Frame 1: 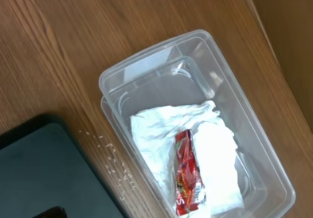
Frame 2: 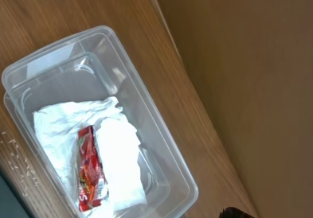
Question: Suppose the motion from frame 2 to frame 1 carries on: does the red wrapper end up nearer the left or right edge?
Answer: right

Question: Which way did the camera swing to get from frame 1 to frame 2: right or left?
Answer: right

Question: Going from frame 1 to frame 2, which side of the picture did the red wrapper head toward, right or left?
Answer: left

